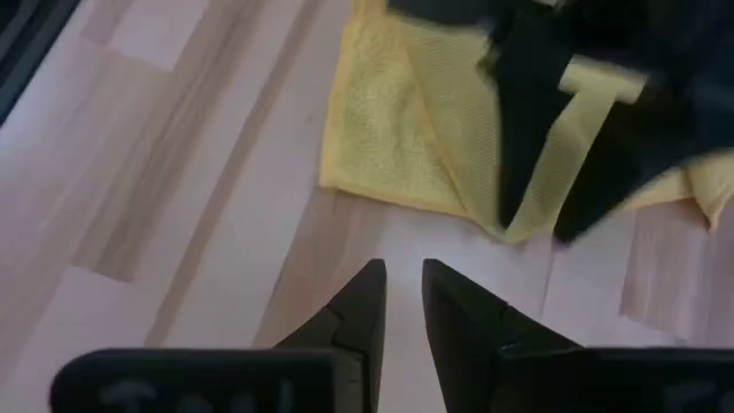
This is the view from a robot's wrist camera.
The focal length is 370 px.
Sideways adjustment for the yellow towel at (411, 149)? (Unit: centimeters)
About 1.2 centimeters right, I think.
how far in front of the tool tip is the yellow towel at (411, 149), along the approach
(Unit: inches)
Around 3.8 inches forward.
